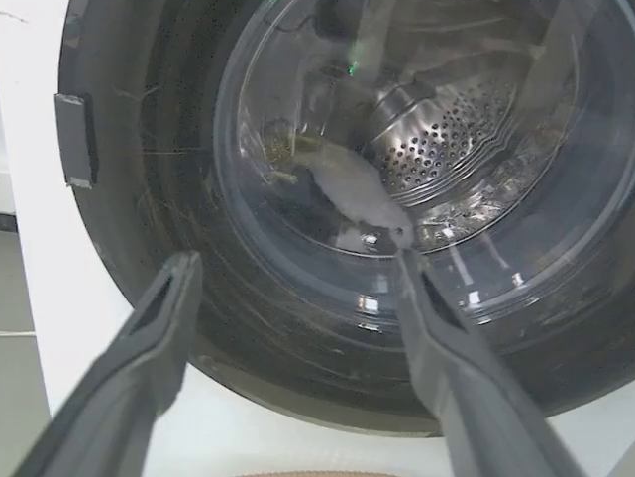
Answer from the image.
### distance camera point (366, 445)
About 20.3 inches.

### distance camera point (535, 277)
About 15.8 inches.

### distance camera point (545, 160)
About 15.1 inches.

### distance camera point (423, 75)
About 14.0 inches.

